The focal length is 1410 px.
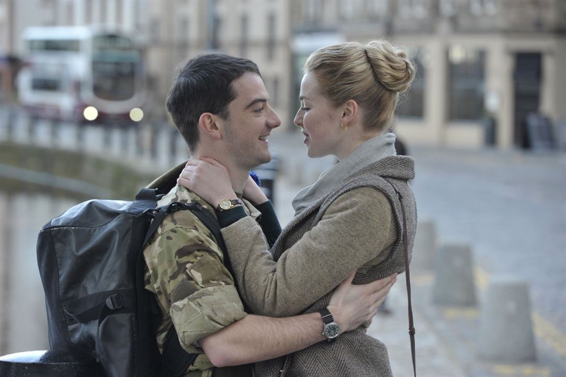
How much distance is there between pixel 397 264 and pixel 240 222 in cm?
49

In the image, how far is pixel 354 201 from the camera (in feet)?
13.0

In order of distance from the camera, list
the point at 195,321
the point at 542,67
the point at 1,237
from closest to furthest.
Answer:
1. the point at 195,321
2. the point at 1,237
3. the point at 542,67

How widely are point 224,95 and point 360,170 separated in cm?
47

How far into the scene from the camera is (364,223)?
3915 millimetres

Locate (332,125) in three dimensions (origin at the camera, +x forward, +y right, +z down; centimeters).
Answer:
(425, 15, -19)

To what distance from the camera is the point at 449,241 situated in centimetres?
1511

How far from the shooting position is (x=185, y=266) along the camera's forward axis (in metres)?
3.88

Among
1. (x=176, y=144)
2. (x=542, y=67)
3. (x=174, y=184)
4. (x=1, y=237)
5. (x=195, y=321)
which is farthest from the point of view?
(x=542, y=67)

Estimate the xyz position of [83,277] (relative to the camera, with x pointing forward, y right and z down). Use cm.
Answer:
(404, -57, 26)

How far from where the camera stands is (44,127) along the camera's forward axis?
56.3 metres

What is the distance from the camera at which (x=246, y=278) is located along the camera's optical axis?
3989mm

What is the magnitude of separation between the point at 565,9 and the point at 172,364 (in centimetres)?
5334

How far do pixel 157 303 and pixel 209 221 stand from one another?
0.28 meters

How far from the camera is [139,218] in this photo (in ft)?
13.1

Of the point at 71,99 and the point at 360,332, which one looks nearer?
the point at 360,332

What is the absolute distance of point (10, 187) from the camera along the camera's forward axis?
4976 centimetres

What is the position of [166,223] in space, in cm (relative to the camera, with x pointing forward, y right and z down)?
(396, -33, 10)

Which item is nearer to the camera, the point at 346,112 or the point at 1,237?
the point at 346,112

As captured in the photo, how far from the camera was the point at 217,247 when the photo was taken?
13.1 ft

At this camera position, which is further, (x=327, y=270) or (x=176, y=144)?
(x=176, y=144)

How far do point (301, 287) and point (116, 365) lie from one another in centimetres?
56

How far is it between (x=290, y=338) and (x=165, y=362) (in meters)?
0.40
